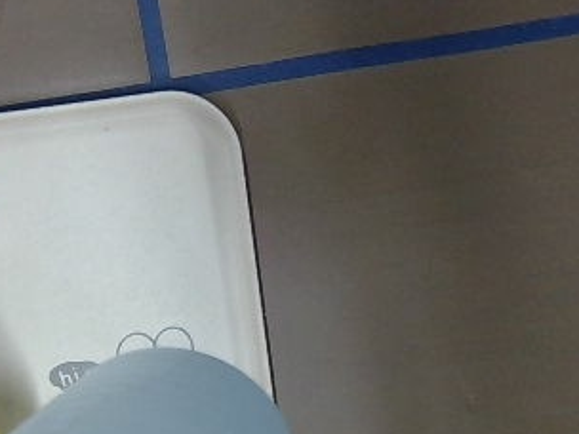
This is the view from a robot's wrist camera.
[INFO] the surface at (446,389) distance from lens (inches): 19.2
[INFO] the surface at (219,383) depth (from camera) (inches): 7.3
[INFO] depth at the surface at (21,320) (inches): 18.1
[INFO] the surface at (539,130) observed depth (inches): 18.5
